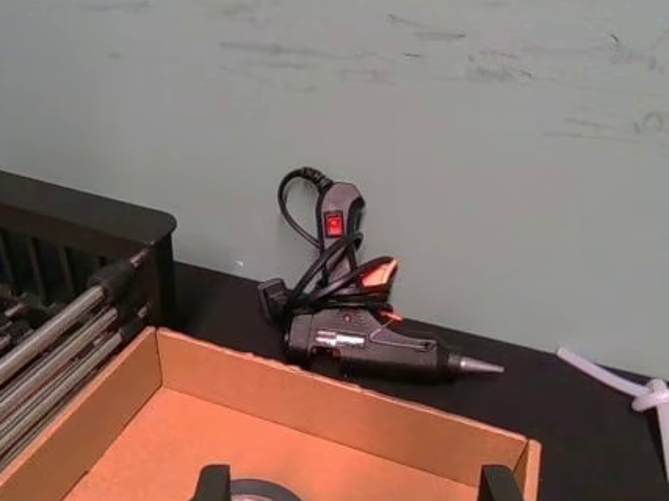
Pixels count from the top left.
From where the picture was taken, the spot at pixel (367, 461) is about 30.4cm away.
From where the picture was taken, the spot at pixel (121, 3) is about 37.5cm away.
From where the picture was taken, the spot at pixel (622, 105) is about 30.5cm away.
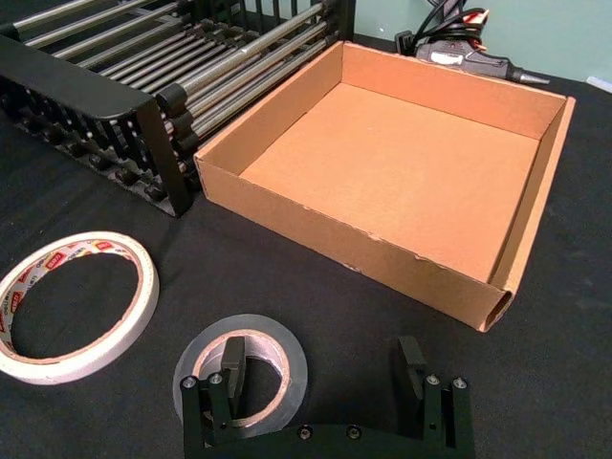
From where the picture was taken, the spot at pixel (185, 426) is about 14.1cm away.
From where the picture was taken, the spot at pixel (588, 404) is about 17.8cm away.
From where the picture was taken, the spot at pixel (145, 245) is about 24.8cm away.
